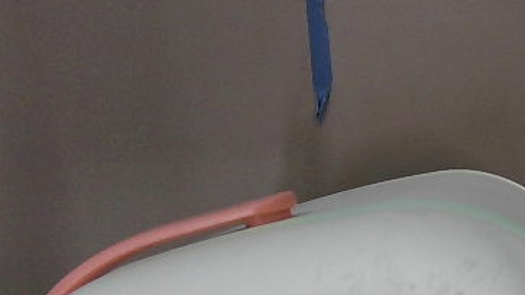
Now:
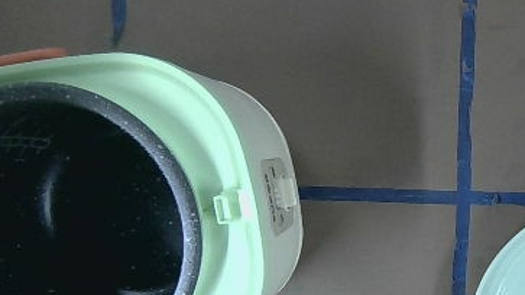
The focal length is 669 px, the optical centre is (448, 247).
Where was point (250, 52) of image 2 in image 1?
[508, 115]
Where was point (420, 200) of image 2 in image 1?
out of view
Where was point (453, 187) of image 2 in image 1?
out of view
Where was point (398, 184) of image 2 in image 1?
out of view
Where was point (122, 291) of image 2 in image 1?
out of view
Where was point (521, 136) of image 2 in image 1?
out of view
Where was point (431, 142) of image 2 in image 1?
out of view
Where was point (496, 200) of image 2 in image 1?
out of view
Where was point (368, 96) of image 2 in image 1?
out of view
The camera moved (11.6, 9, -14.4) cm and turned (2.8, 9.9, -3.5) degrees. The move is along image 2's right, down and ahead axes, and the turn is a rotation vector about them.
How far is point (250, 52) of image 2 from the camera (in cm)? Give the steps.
Same point in image 1: (508, 115)
Lens distortion: small
Without the rotation = (508, 115) rotated by (-2.8, -9.9, 3.5) degrees = (399, 149)
Parallax in x = 399 - 250 = 149 px
Pixels from centre = 399 - 448 = -49 px
Depth = (focal length × move right - pixels from centre × move ahead) / parallax = (669 × 11.6 - (-49) × (-14.4)) / 149 = (7760.4 - 705.6) / 149 = 7054.8 / 149 = 47.3 cm
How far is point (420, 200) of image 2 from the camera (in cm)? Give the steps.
Same point in image 1: out of view, so can't triangulate
Estimated depth ≈ 49.5 cm
